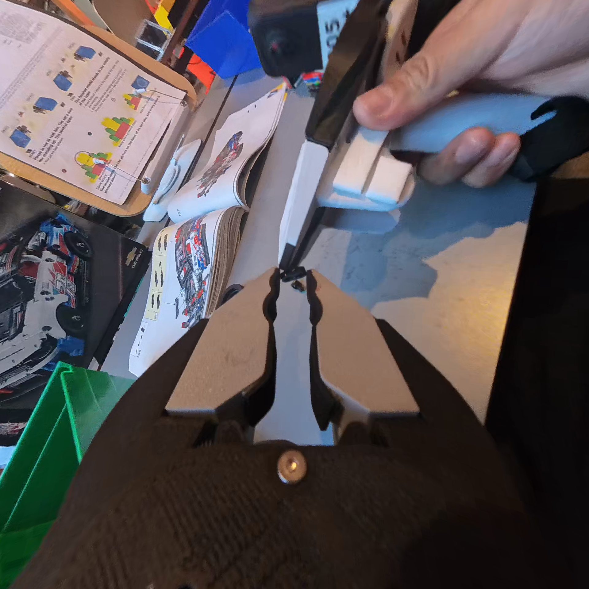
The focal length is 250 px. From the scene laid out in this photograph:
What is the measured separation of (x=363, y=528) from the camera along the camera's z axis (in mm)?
42

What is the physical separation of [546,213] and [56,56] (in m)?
0.781

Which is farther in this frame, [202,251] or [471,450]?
[202,251]

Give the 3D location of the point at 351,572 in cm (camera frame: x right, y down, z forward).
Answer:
(0.9, 4.3, 3.8)

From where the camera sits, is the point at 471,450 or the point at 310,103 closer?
the point at 471,450

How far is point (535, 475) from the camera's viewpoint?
181 millimetres

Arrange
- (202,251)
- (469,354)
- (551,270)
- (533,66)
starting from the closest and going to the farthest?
(533,66)
(469,354)
(551,270)
(202,251)

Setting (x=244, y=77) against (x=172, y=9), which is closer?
(x=244, y=77)

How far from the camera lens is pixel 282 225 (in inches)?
5.50

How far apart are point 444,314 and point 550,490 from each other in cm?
14.9

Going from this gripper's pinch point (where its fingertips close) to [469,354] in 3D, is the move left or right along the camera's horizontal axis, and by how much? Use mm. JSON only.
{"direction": "right", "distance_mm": 102}

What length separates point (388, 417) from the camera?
63 millimetres

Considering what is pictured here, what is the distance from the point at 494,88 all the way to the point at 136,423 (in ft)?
0.660

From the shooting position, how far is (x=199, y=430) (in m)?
0.060

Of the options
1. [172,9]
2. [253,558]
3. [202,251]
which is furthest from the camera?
[172,9]

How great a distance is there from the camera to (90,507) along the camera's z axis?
0.156ft

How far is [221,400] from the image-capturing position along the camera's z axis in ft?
0.218

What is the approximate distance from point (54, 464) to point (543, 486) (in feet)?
1.623

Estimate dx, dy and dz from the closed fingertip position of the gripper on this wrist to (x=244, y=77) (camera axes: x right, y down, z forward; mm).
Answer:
(-114, -479, 410)

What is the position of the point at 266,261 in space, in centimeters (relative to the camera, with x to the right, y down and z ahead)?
(-3.2, -3.8, 28.8)

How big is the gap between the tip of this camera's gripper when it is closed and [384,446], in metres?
0.109

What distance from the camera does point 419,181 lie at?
0.202 m

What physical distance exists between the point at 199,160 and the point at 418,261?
55.5 centimetres

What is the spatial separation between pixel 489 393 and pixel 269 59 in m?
0.257

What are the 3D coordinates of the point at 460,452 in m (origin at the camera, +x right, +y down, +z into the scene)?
(0.037, 0.036, 0.056)

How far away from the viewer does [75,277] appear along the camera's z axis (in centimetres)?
48.8

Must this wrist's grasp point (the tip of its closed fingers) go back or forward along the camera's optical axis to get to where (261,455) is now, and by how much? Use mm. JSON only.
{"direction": "back", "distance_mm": 101}
